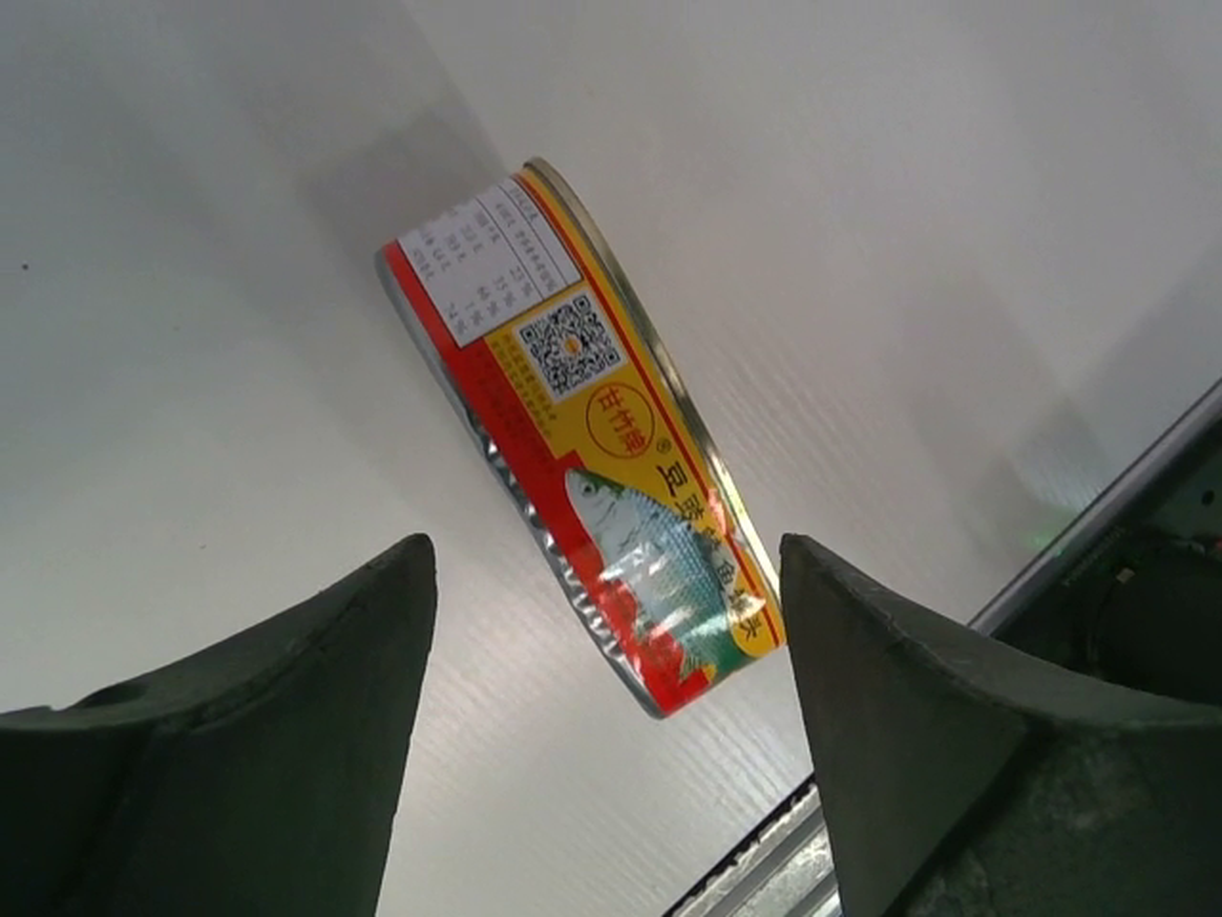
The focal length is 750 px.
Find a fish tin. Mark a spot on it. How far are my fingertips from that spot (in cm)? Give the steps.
Where the fingertips would meet: at (605, 552), depth ≈ 14.9 cm
Fish tin: at (510, 291), depth ≈ 15.2 cm
Forward = object depth - fingertip depth = 15.2 - 14.9 = 0.3 cm
Right of the fingertips ≈ -1.9 cm
Down from the fingertips ≈ -5.3 cm
Total distance = sqrt(forward^2 + right^2 + down^2) = sqrt(0.3^2 + (-1.9)^2 + (-5.3)^2) = 5.6 cm
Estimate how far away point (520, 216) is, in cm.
15.6
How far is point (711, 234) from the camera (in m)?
0.226
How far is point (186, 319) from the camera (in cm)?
19.3
